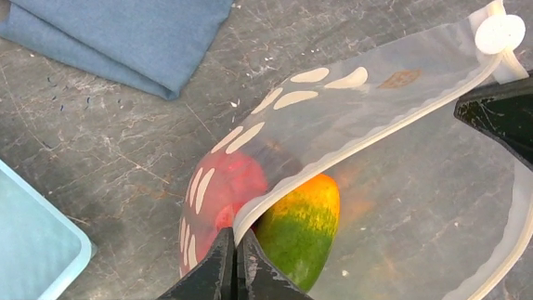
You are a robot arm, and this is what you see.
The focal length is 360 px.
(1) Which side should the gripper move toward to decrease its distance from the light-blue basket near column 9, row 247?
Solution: left
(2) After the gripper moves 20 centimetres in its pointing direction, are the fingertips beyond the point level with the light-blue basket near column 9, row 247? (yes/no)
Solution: yes
